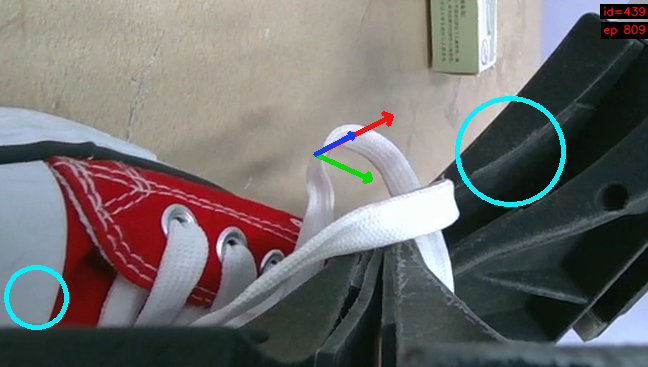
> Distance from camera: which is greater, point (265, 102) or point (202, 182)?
point (265, 102)
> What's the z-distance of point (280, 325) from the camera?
8.1 centimetres
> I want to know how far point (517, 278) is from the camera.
16.1 centimetres
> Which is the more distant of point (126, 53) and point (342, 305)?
point (126, 53)
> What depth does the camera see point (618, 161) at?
14.4 centimetres
